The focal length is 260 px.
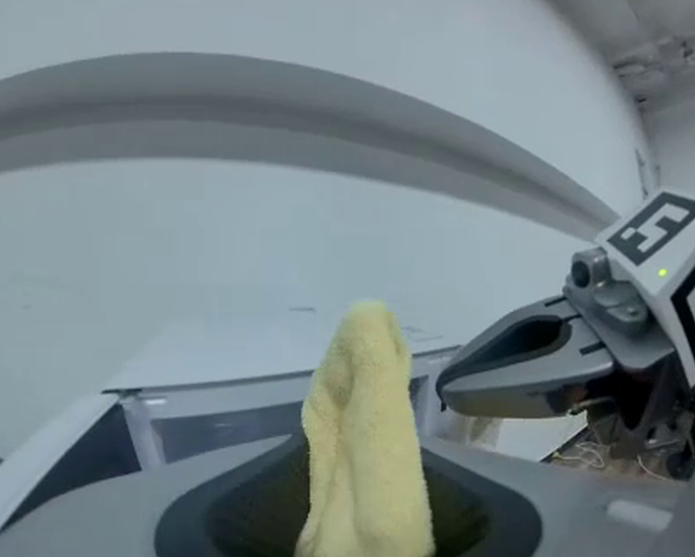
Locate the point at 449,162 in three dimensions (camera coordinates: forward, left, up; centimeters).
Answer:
(80.2, -32.5, 38.1)

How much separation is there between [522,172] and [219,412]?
1147mm

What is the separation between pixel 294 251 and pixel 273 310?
0.150m

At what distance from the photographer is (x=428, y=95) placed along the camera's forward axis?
0.574m

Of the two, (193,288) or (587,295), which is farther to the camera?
(193,288)

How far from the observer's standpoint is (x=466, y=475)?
59 mm

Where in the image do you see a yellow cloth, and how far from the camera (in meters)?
(363, 408), 0.080 meters

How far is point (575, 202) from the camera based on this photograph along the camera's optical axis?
1070mm

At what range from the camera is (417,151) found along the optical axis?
75.7 cm

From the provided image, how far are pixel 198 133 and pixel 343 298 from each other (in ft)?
1.762

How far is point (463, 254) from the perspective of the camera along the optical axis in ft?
2.696

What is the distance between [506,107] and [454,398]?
36.07 inches

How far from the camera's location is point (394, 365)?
0.297 ft

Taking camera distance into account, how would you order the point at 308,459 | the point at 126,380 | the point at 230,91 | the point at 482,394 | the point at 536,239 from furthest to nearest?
the point at 536,239
the point at 230,91
the point at 126,380
the point at 482,394
the point at 308,459

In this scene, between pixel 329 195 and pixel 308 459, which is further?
pixel 329 195

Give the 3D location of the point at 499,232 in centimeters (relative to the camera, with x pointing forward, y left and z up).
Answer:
(89.3, -55.4, 17.8)

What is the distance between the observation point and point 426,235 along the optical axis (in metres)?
0.764

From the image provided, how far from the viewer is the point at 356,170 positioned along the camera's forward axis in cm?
68.3
